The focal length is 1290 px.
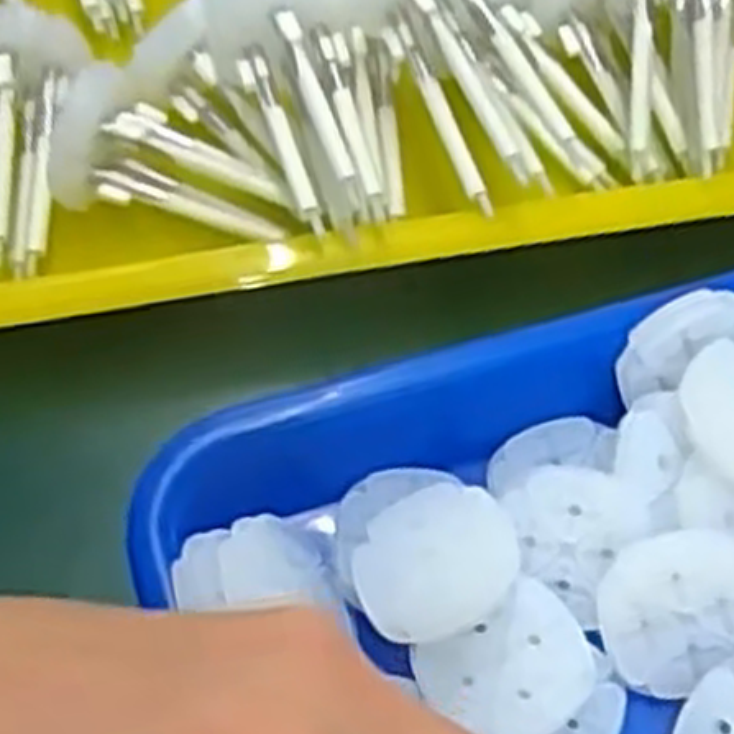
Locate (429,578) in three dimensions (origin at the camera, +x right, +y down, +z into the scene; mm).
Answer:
(13, 45, 272)

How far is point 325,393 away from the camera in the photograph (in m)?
0.286

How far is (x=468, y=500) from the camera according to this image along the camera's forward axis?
27.6cm

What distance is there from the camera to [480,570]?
0.270 metres

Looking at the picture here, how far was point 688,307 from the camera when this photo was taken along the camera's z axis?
0.288 meters

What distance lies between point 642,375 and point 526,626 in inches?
2.53

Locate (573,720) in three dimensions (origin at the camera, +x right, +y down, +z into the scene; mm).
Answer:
(44, 75, 268)

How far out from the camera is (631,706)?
26.9 centimetres

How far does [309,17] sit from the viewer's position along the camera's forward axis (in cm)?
32.0

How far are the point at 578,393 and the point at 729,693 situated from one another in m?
0.076

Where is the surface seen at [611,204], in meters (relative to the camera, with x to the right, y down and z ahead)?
(0.059, -0.039, 0.316)

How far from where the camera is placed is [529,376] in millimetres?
294

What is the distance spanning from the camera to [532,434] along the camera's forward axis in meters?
0.299

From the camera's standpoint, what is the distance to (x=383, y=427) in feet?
0.957
